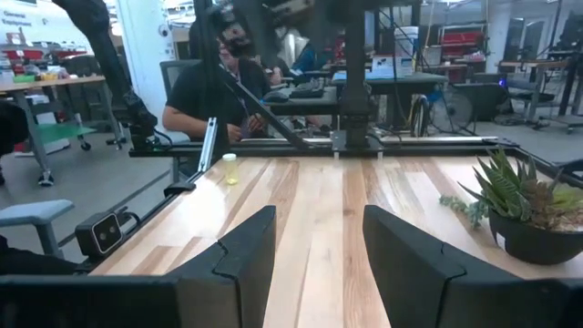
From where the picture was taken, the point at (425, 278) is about 0.066 m away.
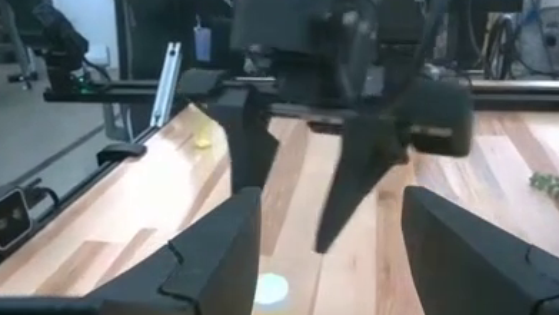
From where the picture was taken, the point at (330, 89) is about 0.261 m away.
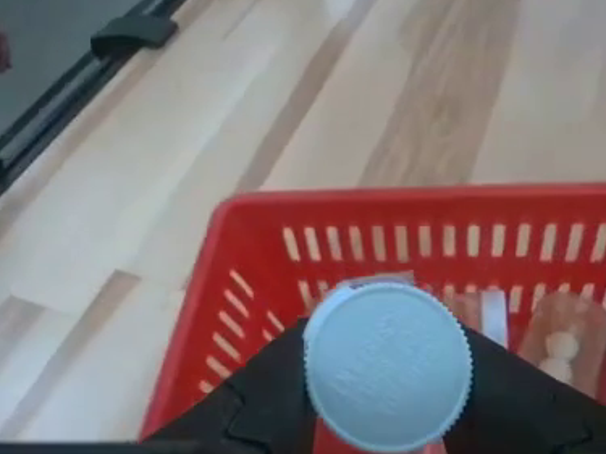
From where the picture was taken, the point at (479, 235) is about 0.156 m away.
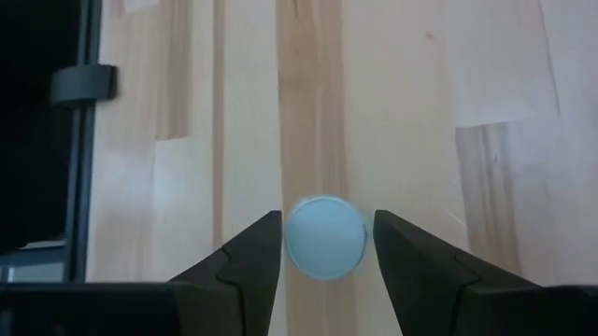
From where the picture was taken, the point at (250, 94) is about 0.194 m away.
